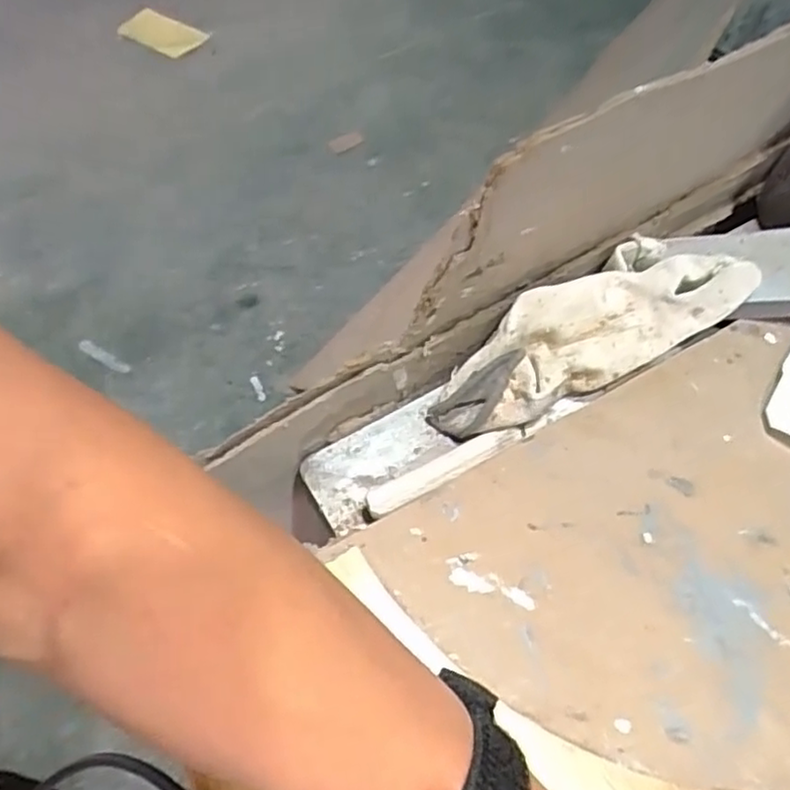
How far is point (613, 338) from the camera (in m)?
0.34
